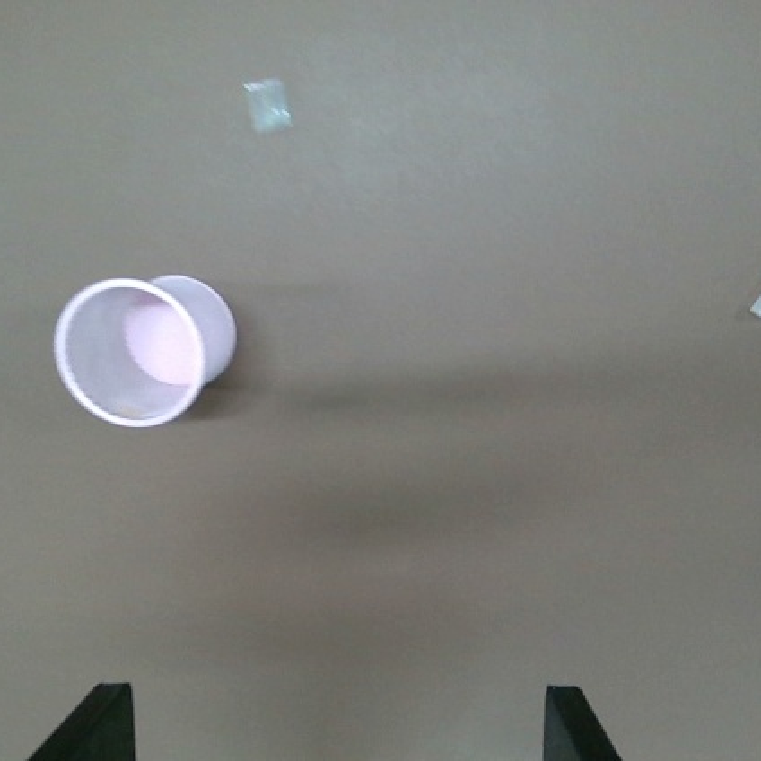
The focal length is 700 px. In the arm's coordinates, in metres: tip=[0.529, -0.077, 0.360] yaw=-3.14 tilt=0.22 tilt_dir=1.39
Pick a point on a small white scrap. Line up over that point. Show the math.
Small white scrap: at (270, 115)
Going straight down, the gripper lands at: (390, 375)
Error right in the image ~ -0.077 m
Error up in the image ~ 0.175 m
Image right, in the arm's axes = (cos(yaw), sin(yaw)) = (cos(-3.14), sin(-3.14)) = (-1.000, -0.002)
Image up, in the arm's axes = (-sin(yaw), cos(yaw)) = (0.002, -1.000)
Move = error right * image right + error up * image up = -0.077 * (-1.000, -0.002) + 0.175 * (0.002, -1.000) = (0.077, -0.175) m
New position = tip + move = (0.529, -0.077) + (0.077, -0.175) = (0.606, -0.252) m
Distance to move = sqrt(0.077**2 + (-0.175)**2) = 0.191 m
Already lined up (within 0.02 m)? 0.191 >= 0.02, so no
